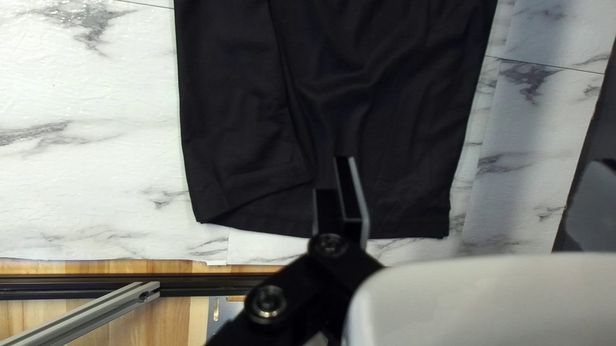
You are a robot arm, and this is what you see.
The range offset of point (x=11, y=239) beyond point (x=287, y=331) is 32 centimeters.
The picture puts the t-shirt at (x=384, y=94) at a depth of 47 centimeters.
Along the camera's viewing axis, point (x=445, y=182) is 52 centimeters out.
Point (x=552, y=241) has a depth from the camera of 59 centimeters.
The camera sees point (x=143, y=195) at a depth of 44 centimeters.
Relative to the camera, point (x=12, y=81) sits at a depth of 38 centimeters.
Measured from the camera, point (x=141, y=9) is 39 centimeters away.
